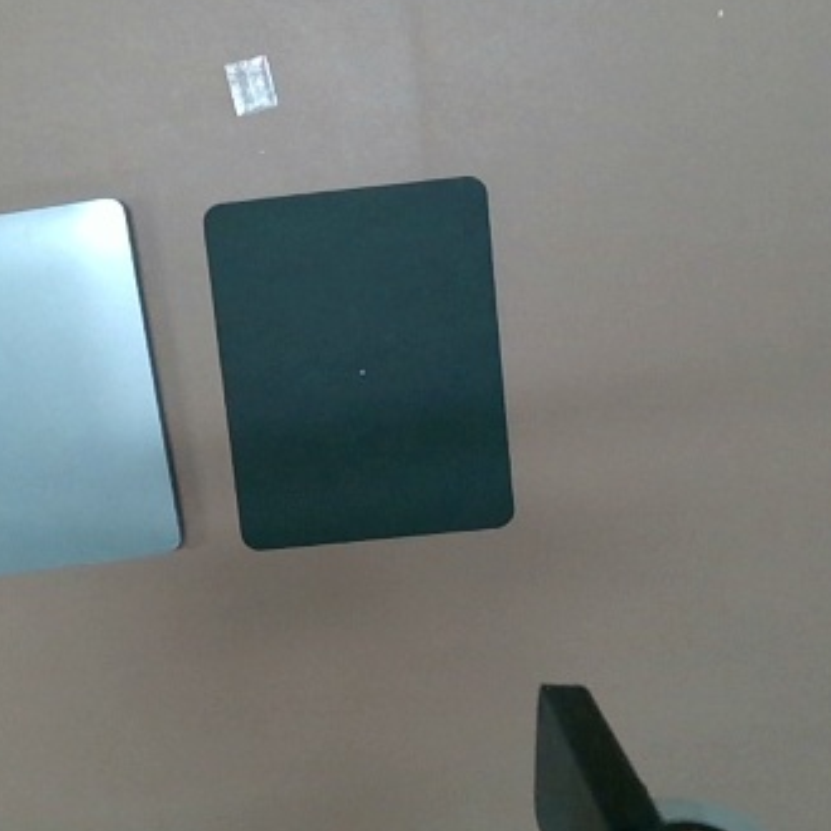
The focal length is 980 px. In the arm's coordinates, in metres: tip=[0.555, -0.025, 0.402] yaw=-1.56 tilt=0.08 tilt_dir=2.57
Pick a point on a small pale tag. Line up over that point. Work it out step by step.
Small pale tag: at (248, 89)
Going straight down, the gripper lands at: (325, 337)
Error right in the image ≈ -0.041 m
Error up in the image ≈ 0.143 m
Image right, in the arm's axes = (cos(yaw), sin(yaw)) = (cos(-1.56), sin(-1.56)) = (0.011, -1.000)
Image up, in the arm's axes = (-sin(yaw), cos(yaw)) = (1.000, 0.011)
Move = error right × image right + error up × image up = -0.041 × (0.011, -1.000) + 0.143 × (1.000, 0.011) = (0.143, 0.043) m
Target = tip + move = (0.555, -0.025) + (0.143, 0.043) = (0.698, 0.018) m
Distance to move = √(0.143² + 0.043²) = 0.149 m
Lined up already (within 0.02 m)? 0.149 ≥ 0.02, so no
